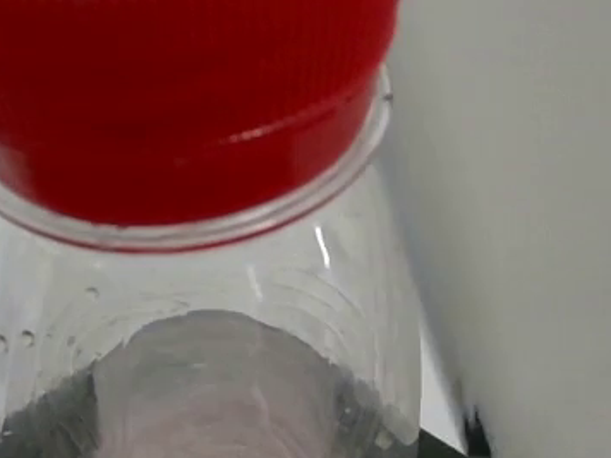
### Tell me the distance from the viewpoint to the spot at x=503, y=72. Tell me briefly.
Roughly 51.1 cm from the viewpoint.

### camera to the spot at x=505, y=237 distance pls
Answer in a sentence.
That's 55.5 cm.

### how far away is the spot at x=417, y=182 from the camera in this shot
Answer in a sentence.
I'd estimate 59.7 cm.

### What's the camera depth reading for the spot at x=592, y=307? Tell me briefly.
Looks like 52.0 cm.

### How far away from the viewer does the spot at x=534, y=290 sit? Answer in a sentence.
The camera is 55.0 cm from the spot at x=534, y=290.

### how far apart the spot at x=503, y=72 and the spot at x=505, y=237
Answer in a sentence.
It comes to 12.8 cm.

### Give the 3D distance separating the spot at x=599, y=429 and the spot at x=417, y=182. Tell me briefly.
Roughly 24.9 cm.

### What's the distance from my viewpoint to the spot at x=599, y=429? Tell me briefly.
Depth: 54.7 cm.

